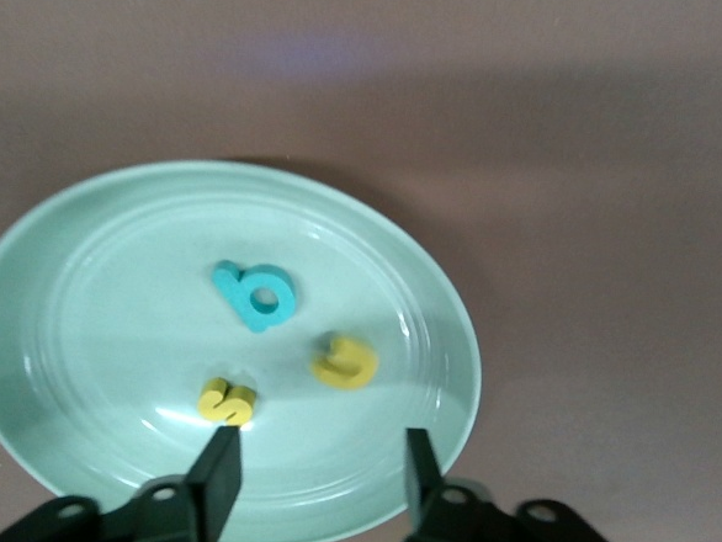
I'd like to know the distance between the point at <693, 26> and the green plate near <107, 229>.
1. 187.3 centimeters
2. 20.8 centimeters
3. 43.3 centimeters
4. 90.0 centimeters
2
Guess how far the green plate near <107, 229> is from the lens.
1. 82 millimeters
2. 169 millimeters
2
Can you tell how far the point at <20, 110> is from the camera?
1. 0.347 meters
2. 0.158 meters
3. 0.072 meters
2
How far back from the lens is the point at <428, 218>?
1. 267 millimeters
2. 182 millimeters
2
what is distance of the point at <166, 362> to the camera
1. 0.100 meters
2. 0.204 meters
2
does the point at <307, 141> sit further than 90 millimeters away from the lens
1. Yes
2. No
1
